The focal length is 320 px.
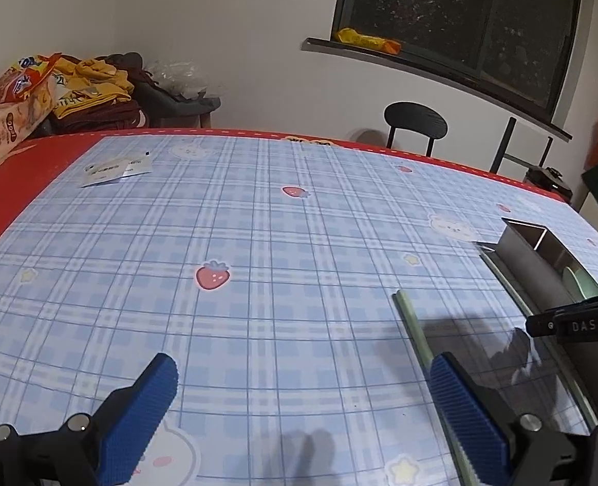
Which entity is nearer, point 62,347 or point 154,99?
point 62,347

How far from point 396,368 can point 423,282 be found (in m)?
0.097

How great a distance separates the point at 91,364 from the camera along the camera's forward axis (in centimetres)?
14.5

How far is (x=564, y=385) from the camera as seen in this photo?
6.72 inches

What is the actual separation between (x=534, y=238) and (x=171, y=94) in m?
0.961

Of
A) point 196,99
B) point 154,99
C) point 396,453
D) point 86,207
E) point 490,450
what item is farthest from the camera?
point 196,99

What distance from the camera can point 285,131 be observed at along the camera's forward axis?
1.223 meters

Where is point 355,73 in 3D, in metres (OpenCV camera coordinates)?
(0.219, -0.675, 1.111)

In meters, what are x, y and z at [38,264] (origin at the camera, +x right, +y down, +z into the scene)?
(-0.218, 0.013, 0.198)

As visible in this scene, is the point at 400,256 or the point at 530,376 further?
the point at 400,256

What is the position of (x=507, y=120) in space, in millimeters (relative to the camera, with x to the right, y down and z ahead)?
(1032, -639, 1251)

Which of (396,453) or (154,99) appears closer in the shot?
(396,453)

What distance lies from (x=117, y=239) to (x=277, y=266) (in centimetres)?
14.1

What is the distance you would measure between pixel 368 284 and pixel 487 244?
19.5 cm

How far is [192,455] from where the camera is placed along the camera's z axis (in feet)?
0.389

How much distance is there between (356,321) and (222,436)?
0.116 meters

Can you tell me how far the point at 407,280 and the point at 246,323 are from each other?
13.9 centimetres

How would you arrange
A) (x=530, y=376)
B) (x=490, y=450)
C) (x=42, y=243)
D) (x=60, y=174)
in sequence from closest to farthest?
(x=490, y=450)
(x=530, y=376)
(x=42, y=243)
(x=60, y=174)

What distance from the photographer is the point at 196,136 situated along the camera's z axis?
0.468m

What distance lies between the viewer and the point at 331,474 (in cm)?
12.1

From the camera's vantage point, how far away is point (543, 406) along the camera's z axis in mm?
155

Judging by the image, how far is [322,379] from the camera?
0.167 m

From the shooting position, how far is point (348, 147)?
1.710 ft
